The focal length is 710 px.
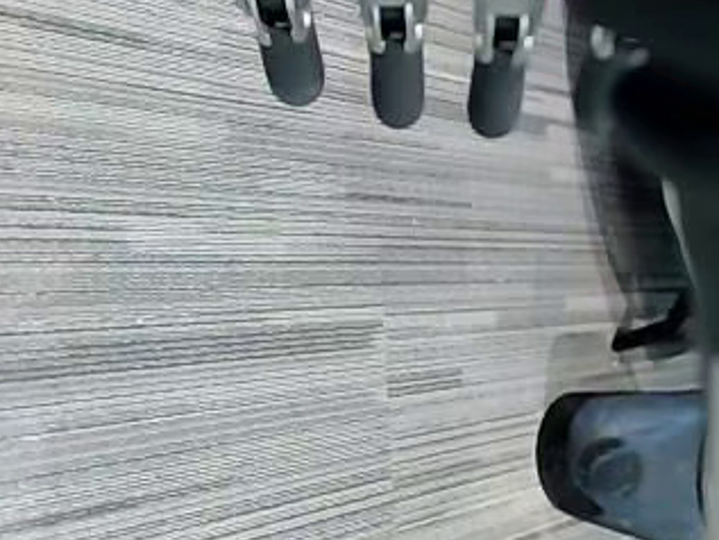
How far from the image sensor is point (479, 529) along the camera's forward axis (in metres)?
0.868

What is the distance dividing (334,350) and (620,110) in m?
0.720

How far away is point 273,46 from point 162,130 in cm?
57.1

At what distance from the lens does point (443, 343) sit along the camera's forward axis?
85.8 cm

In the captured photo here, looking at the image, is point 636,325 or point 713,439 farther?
point 636,325

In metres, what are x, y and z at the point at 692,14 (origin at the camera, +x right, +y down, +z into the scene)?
(0.029, -0.022, 0.057)

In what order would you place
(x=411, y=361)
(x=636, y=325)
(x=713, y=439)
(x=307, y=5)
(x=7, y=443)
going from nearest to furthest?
(x=713, y=439) < (x=307, y=5) < (x=7, y=443) < (x=411, y=361) < (x=636, y=325)

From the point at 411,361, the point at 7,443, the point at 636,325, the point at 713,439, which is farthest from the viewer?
the point at 636,325

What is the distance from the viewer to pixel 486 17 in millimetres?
151

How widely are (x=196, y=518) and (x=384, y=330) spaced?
258 millimetres

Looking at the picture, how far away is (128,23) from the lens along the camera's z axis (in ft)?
2.286

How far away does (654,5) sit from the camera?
5.9cm

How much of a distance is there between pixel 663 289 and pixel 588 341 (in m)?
0.207

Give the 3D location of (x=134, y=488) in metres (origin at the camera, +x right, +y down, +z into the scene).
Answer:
(-0.188, 0.188, 0.684)

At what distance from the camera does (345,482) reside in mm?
784

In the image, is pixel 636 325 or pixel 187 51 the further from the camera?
pixel 636 325

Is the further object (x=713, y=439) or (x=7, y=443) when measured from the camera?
(x=7, y=443)

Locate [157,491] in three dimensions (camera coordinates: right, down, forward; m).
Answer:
(-0.172, 0.194, 0.693)

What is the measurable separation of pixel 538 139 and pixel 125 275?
0.565 metres

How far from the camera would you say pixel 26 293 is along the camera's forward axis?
0.650m

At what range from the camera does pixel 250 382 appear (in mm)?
739

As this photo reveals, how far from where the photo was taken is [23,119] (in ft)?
2.143

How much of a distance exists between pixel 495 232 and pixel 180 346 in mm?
412
